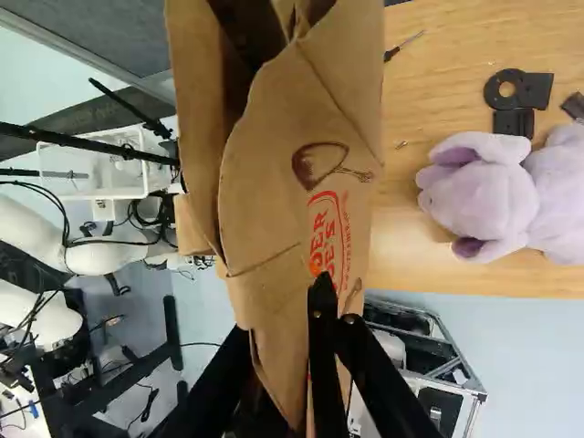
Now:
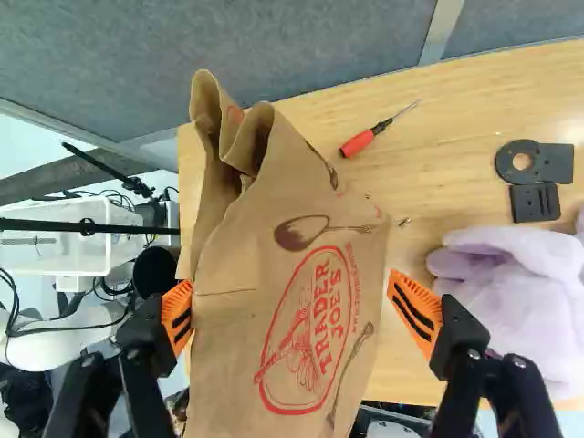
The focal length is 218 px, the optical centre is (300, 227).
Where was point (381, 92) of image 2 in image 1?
[390, 22]
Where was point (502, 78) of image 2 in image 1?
[500, 10]
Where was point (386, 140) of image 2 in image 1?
[391, 70]
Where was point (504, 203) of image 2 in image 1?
[487, 127]
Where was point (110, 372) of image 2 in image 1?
on the gripper
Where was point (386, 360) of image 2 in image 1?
[376, 258]
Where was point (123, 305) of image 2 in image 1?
[156, 232]
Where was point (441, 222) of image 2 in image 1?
[431, 144]
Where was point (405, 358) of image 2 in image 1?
[391, 256]
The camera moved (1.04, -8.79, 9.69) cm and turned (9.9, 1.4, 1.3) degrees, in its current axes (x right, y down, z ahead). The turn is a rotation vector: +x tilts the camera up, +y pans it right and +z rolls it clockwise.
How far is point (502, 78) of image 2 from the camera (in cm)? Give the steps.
Match in image 1: (500, 10)
Lens distortion: too large to triangulate
Depth by eye ≈ 36.4 cm
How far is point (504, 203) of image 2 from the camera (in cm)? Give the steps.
Match in image 1: (487, 127)
Lens distortion: small
Corrected for the turn = (487, 127) rotated by (-9.9, -1.4, -1.3) degrees = (465, 167)
Parallax in x = 465 − 504 = -39 px
Pixels from centre = 465 − 300 = 165 px
Depth = (focal length × move right − pixels from centre × move ahead) / parallax = (218 × 1.04 − 165 × 9.69) / (-39) = (226.72 − 1598.85) / (-39) = -1372.13 / (-39) = 35.2 cm
